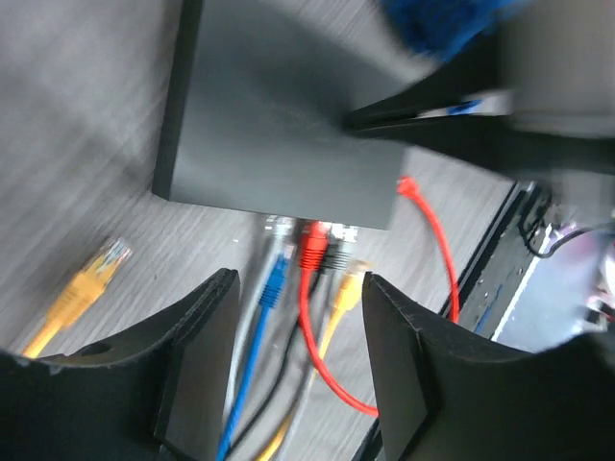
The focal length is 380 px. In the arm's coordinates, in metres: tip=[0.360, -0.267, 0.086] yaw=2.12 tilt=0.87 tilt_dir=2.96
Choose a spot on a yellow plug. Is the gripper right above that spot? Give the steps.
Yellow plug: at (86, 287)
Where the gripper would land: (212, 234)
Gap right in the image ≈ -0.065 m
Gap up in the image ≈ -0.009 m
Image right, in the arm's axes = (cos(yaw), sin(yaw)) = (cos(2.12), sin(2.12)) = (-0.522, 0.853)
Image up, in the arm's axes = (-sin(yaw), cos(yaw)) = (-0.853, -0.522)
Move = gap right * image right + gap up * image up = -0.065 * (-0.522, 0.853) + (-0.009) * (-0.853, -0.522) = (0.042, -0.051) m
New position = tip + move = (0.360, -0.267) + (0.042, -0.051) = (0.402, -0.318) m
Length of the move = sqrt(0.042^2 + (-0.051)^2) = 0.066 m
Lined up (within 0.02 m)? 0.066 >= 0.02, so no
